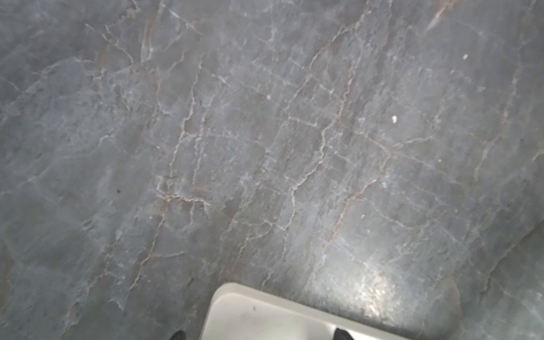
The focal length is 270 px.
The camera sees pixel (x=48, y=191) at a depth of 9.7cm.
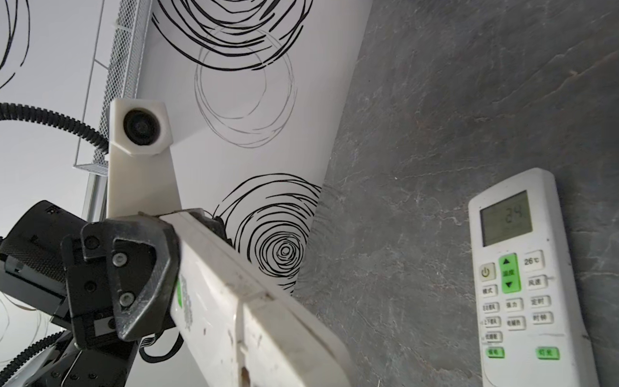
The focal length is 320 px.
The camera sees pixel (x=401, y=348) at a depth of 29.2cm.
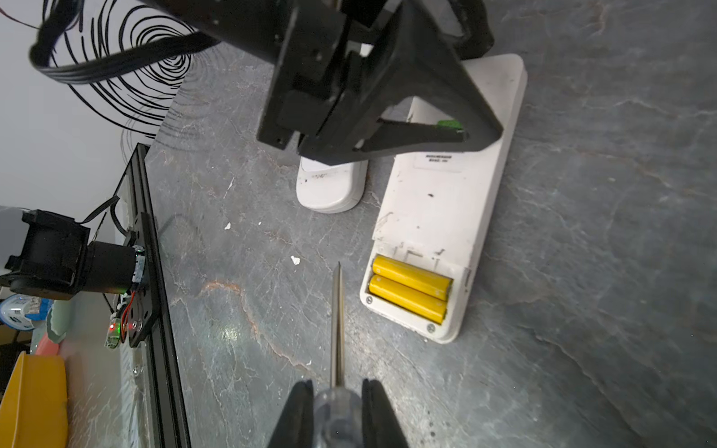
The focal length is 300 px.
The camera sees pixel (x=411, y=147) at a depth of 14.0cm.
